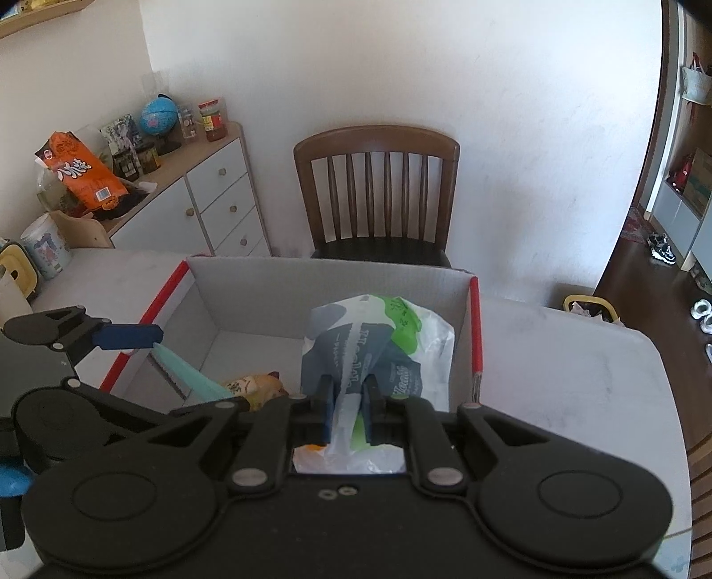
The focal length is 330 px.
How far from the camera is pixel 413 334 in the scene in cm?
16.0

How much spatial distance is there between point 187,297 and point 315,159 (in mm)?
661

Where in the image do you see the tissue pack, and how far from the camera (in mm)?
[378,351], 148 mm

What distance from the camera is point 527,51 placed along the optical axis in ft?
1.816

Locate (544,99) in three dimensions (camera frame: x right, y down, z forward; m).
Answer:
(0.509, -0.535, 0.630)

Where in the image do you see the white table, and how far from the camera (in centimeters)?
[556, 356], 30.8 centimeters

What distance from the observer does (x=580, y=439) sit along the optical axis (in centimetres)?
24.0

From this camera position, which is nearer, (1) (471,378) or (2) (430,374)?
(2) (430,374)

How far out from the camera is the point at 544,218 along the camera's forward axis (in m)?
0.878

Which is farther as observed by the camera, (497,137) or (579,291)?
(579,291)

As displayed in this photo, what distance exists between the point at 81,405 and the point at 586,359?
1.405 feet

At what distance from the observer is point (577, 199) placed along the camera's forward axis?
0.790m

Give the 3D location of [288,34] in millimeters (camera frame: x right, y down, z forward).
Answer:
(-168, -748, 679)

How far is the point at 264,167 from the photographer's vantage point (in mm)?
1031

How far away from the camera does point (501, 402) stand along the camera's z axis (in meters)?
0.282

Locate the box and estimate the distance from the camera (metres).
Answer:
(329, 285), 0.290 metres

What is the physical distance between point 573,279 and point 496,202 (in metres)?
0.427

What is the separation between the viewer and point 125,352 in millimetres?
225

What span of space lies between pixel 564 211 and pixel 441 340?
95.5 cm

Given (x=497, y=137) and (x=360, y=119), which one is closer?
(x=497, y=137)
